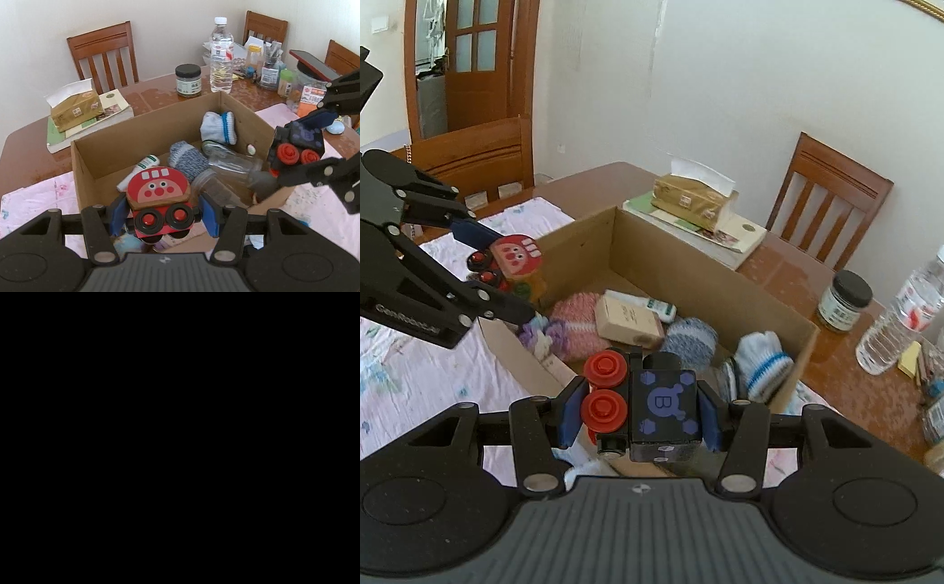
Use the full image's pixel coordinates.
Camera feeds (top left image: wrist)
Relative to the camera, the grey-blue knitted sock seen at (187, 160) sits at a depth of 13.5 in.
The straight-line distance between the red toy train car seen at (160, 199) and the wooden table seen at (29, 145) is 20.3 in.
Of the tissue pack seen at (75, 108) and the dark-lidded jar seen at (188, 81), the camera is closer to the tissue pack.
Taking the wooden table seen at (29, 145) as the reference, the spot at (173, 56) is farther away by 33.6 in.
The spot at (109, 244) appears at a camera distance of 2.6 in.
